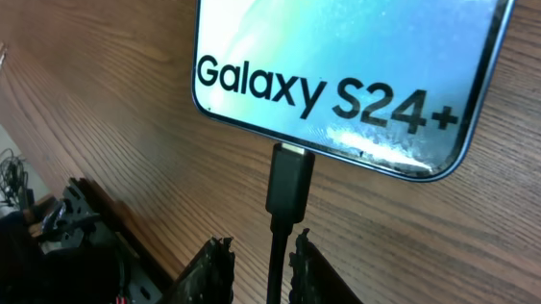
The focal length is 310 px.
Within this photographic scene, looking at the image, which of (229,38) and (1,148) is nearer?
(229,38)

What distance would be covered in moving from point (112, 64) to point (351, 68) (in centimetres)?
45.1

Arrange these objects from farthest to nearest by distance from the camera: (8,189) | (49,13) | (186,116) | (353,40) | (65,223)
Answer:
(8,189) > (49,13) > (65,223) > (186,116) > (353,40)

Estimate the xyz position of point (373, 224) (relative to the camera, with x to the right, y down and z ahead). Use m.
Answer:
(0.079, 0.056, 0.244)

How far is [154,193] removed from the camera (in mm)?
361

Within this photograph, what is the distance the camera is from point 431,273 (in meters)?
0.222

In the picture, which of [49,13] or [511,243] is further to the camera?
[49,13]

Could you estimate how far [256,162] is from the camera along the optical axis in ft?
0.986

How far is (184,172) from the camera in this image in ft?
1.122

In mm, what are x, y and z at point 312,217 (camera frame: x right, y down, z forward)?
(36, 56, 268)

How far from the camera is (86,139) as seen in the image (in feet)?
1.441

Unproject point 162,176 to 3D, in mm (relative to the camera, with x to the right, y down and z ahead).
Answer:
(-124, 28, 358)

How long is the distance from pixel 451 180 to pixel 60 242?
0.430 meters

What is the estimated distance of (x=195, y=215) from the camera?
32.8cm

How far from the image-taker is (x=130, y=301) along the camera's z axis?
1.051 ft

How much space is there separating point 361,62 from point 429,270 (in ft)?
0.690

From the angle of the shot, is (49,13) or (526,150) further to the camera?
(49,13)

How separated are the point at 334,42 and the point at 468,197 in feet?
0.663

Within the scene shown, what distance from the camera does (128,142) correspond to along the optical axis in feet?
1.293

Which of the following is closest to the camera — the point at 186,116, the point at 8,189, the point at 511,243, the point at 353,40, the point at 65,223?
the point at 353,40

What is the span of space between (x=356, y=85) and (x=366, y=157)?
1.6cm

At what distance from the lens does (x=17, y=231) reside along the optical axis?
0.837ft

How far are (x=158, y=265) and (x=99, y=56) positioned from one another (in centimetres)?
31.5
